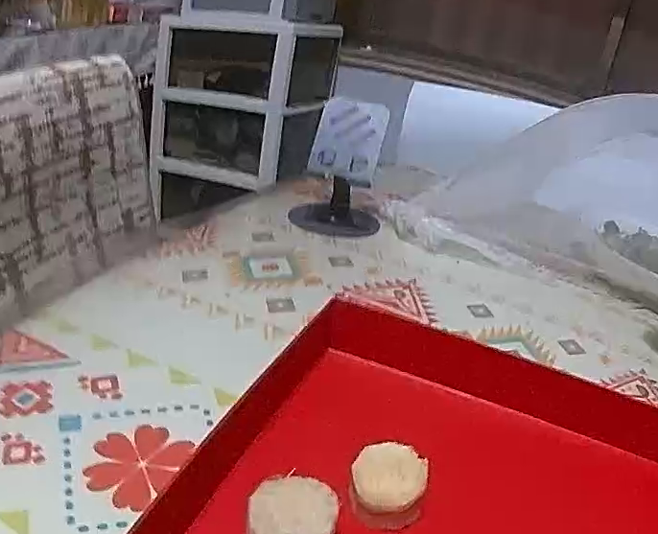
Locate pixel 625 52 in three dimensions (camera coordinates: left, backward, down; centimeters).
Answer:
(-74.2, -136.3, -62.2)

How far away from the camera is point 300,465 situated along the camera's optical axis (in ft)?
0.82

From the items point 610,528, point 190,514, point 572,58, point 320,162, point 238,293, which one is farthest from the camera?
point 572,58

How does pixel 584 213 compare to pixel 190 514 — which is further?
pixel 584 213

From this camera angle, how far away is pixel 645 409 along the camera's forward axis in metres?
0.28

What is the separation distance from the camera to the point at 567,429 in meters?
0.30

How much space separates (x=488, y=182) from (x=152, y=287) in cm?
30.6

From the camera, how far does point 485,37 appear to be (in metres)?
1.54

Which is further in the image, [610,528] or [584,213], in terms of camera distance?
[584,213]

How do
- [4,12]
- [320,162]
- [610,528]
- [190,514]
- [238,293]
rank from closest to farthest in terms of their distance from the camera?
[190,514] < [610,528] < [238,293] < [320,162] < [4,12]

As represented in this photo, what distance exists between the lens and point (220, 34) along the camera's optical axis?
4.685ft

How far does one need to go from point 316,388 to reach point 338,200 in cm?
27.5

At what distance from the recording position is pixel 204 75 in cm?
148.8

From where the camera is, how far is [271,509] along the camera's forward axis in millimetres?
189

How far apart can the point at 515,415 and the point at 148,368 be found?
20.3 cm

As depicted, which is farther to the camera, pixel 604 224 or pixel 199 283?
pixel 604 224

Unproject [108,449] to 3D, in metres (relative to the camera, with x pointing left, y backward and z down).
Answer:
(0.103, -0.250, 0.078)

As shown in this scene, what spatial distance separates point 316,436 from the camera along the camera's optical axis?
0.885 feet

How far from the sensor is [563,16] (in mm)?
1420

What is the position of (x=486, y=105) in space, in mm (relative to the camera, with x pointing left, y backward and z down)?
(-251, -944, -280)

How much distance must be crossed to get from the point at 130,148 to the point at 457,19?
47.06 inches

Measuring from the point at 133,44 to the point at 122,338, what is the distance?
131.4 cm

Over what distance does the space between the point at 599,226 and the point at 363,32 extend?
1341 millimetres
